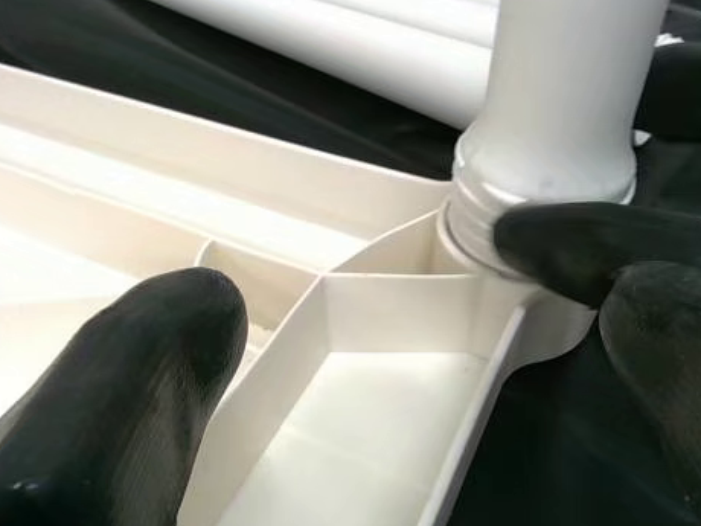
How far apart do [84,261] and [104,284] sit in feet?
0.06

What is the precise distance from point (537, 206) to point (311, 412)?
8.8cm

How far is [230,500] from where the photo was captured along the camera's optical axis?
166 millimetres

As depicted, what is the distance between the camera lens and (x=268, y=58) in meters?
0.37

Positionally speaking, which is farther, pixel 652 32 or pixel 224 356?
pixel 652 32

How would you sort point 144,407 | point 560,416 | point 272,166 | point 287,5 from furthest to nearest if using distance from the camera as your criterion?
point 287,5, point 272,166, point 560,416, point 144,407

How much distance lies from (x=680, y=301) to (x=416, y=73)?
23.0 centimetres

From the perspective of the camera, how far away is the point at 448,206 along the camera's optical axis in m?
0.18

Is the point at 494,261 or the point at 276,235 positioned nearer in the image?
the point at 494,261

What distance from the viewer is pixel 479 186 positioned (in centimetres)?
16.6

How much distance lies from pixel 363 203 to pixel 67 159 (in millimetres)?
137

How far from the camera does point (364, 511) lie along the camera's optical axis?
0.16m

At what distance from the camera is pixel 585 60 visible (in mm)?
131

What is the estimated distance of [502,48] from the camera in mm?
145

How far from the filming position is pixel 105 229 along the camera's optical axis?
223mm

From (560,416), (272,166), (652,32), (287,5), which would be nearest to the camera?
(652,32)

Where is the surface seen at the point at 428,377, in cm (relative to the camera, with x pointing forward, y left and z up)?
(18.6, -2.4, -3.5)

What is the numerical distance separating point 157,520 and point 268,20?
0.33 metres

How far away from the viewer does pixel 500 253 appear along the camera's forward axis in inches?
6.43

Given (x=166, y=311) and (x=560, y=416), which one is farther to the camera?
(x=560, y=416)

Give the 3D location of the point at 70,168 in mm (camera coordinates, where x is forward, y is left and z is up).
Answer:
(267, 119, 40)

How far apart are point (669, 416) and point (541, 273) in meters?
0.07

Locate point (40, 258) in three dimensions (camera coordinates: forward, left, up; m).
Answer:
(0.236, 0.116, 0.002)
